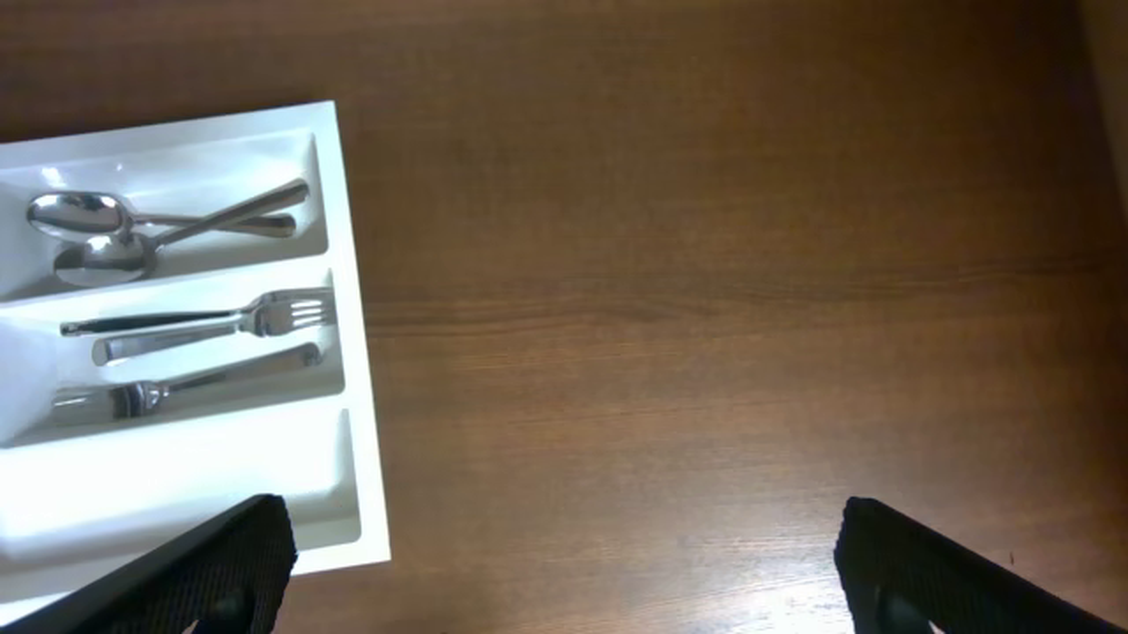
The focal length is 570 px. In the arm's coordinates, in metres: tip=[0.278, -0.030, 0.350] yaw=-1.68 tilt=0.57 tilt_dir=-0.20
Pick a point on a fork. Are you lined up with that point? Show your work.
Fork: pixel (288, 310)
Going straight down, the gripper lands at: (533, 423)
Gap right in the image ~ -0.193 m
Gap up in the image ~ 0.087 m
Image right, in the arm's axes = (cos(yaw), sin(yaw)) = (cos(-1.68), sin(-1.68)) = (-0.109, -0.994)
Image up, in the arm's axes = (-sin(yaw), cos(yaw)) = (0.994, -0.109)
Move = gap right * image right + gap up * image up = -0.193 * (-0.109, -0.994) + 0.087 * (0.994, -0.109) = (0.108, 0.182) m
Target = tip + move = (0.278, -0.030) + (0.108, 0.182) = (0.386, 0.152) m
Distance to move = sqrt(0.108**2 + 0.182**2) = 0.212 m
Lined up (within 0.02 m)? 0.212 >= 0.02, so no
